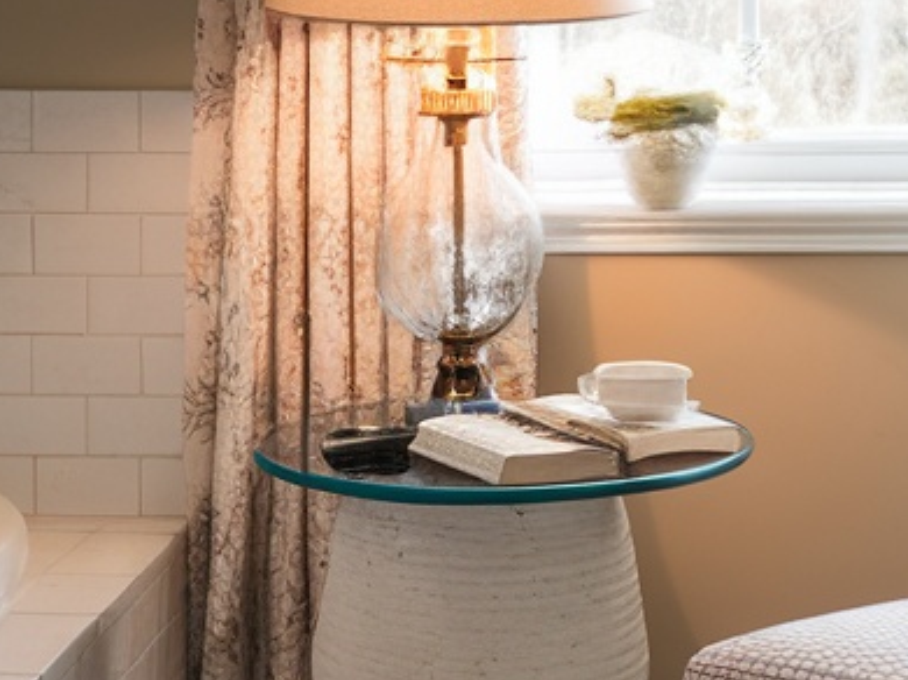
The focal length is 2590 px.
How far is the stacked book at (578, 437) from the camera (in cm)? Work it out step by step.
Opposite edges: (409, 448), (742, 433)
Physical span ≈ 34.7 cm
Span in pixels = sqrt((742 - 409)^2 + (448 - 433)^2) = 333 px
Depth = focal length * physical span / span in pixels = 2590 * 34.7 / 333 = 269.9 cm
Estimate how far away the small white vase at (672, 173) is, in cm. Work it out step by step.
Opposite edges: (614, 148), (714, 148)
Physical span ≈ 12.6 cm
Span in pixels = 714 - 614 = 100 px
Depth = focal length * physical span / span in pixels = 2590 * 12.6 / 100 = 326.3 cm
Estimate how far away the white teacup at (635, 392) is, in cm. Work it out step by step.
Opposite edges: (578, 387), (688, 387)
Physical span ≈ 12.0 cm
Span in pixels = 688 - 578 = 110 px
Depth = focal length * physical span / span in pixels = 2590 * 12.0 / 110 = 282.5 cm
